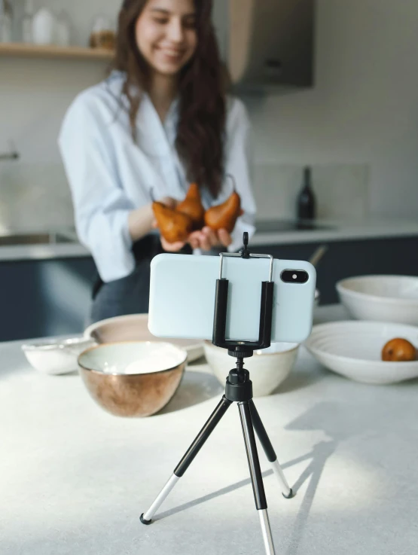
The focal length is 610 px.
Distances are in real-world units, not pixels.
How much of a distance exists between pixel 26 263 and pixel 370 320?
4.42 ft

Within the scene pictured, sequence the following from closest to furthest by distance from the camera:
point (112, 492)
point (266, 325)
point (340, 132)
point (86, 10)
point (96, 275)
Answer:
point (266, 325), point (112, 492), point (96, 275), point (86, 10), point (340, 132)

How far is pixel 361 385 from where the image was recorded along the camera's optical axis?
3.05 ft

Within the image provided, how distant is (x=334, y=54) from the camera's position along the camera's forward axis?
3.39 metres

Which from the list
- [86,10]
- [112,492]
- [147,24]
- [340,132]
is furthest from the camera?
[340,132]

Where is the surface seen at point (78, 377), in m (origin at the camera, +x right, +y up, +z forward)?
(-0.20, -0.16, 0.96)

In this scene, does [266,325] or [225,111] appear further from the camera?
[225,111]

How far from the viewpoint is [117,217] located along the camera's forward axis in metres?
1.67

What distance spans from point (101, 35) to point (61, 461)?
230 cm

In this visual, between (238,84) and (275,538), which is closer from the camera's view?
(275,538)

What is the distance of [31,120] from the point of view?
8.96 ft

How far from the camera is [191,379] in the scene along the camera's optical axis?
3.13 feet

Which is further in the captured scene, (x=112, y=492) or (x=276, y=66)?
(x=276, y=66)

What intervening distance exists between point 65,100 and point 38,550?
2.53 meters

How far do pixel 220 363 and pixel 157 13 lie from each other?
116cm

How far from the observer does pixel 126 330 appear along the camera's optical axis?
1.07 metres

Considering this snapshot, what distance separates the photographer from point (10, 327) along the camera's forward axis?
2195 mm

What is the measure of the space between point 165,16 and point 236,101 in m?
0.43

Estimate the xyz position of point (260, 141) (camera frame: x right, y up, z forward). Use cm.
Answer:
(27, 72, 325)

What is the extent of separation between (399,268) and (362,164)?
89 centimetres

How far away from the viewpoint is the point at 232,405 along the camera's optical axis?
2.75ft

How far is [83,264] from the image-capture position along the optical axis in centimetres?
226

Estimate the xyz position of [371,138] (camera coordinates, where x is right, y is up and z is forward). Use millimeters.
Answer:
(952, 815, 3584)
